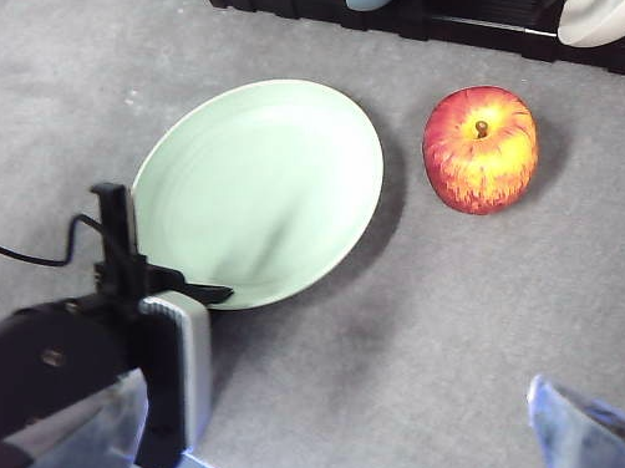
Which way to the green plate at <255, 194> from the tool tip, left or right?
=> Left.
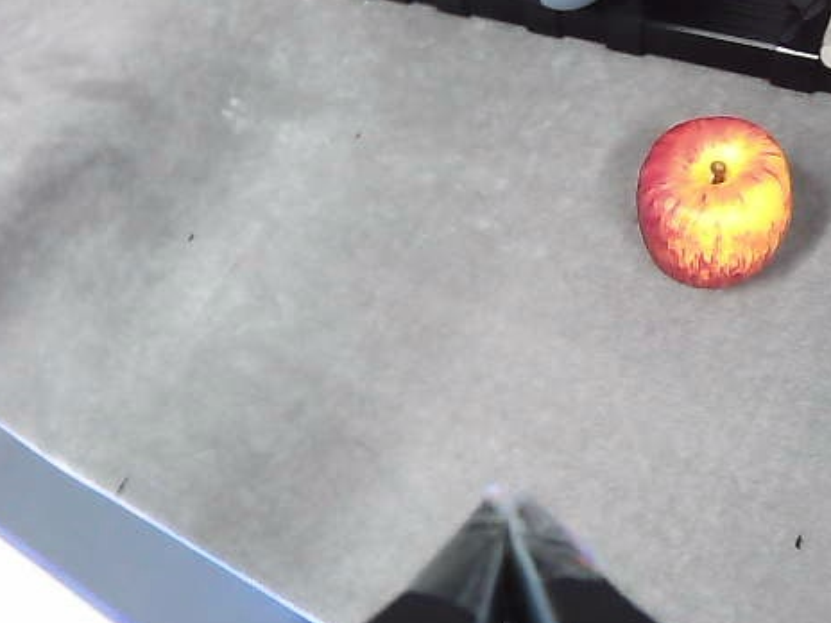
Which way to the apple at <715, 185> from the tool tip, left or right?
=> Right.
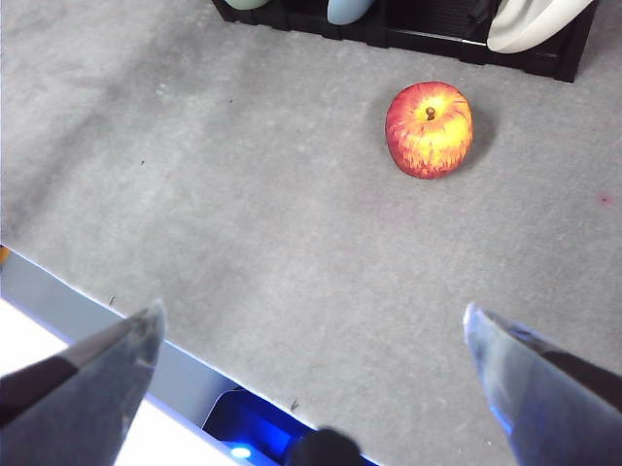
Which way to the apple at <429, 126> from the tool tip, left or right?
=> Right.
